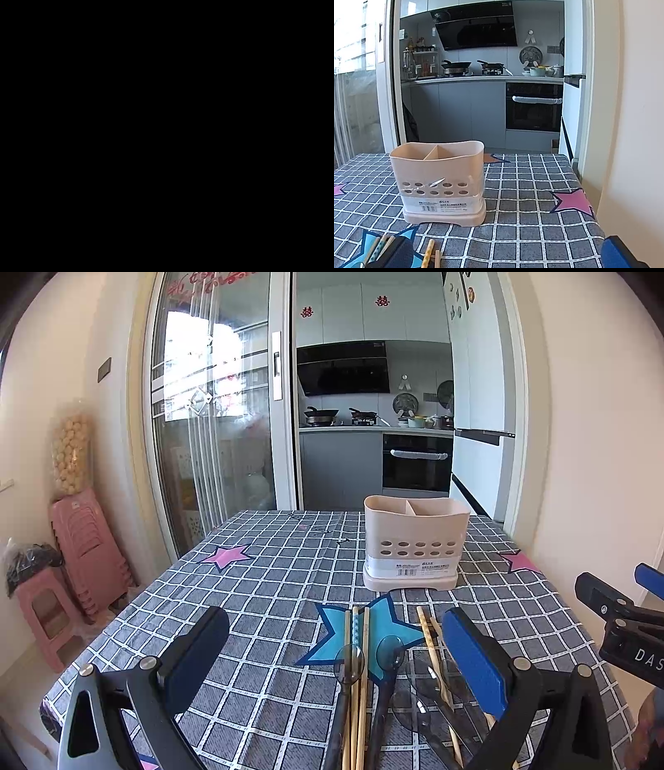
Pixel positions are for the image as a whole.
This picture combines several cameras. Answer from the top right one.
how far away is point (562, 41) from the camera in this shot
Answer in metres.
2.286 m
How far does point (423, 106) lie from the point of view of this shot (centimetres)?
225.3 cm
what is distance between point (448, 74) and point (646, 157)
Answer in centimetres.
223.4 cm
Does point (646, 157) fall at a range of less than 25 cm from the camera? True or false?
false
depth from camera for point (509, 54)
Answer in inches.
95.7 in
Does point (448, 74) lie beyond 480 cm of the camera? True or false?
false
